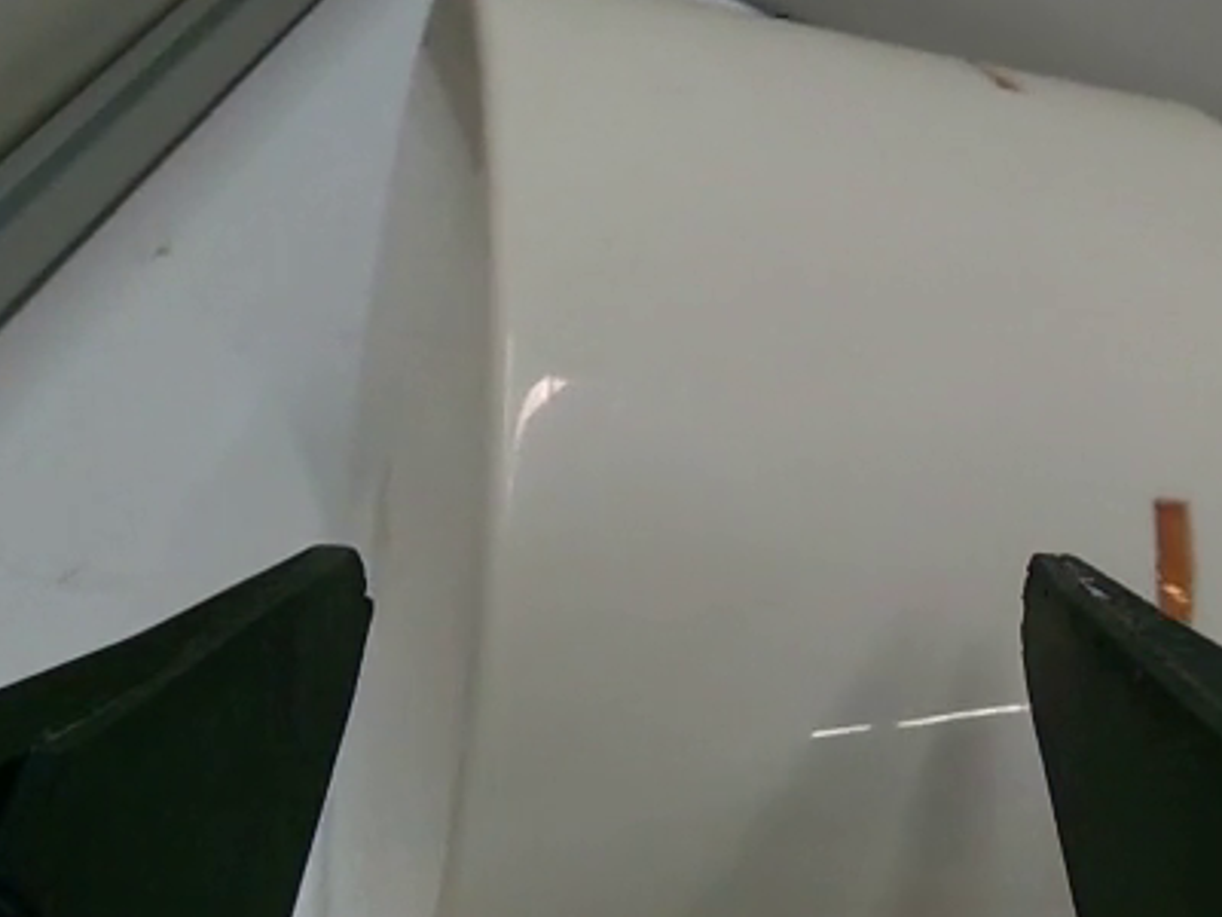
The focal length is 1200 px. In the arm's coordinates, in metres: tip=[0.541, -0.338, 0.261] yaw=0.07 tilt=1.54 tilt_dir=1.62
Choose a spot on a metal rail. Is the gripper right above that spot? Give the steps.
Metal rail: at (53, 157)
Going straight down, the gripper lands at: (655, 620)
Gap right in the image: about -0.173 m
Gap up in the image: about 0.276 m
Image right, in the arm's axes = (cos(yaw), sin(yaw)) = (cos(0.07), sin(0.07)) = (0.998, 0.070)
Image up, in the arm's axes = (-sin(yaw), cos(yaw)) = (-0.070, 0.998)
Move = gap right * image right + gap up * image up = -0.173 * (0.998, 0.070) + 0.276 * (-0.070, 0.998) = (-0.192, 0.263) m
New position = tip + move = (0.541, -0.338) + (-0.192, 0.263) = (0.349, -0.075) m
Length of the move = sqrt((-0.192)^2 + 0.263^2) = 0.326 m
Lined up (within 0.02 m)? 0.326 >= 0.02, so no
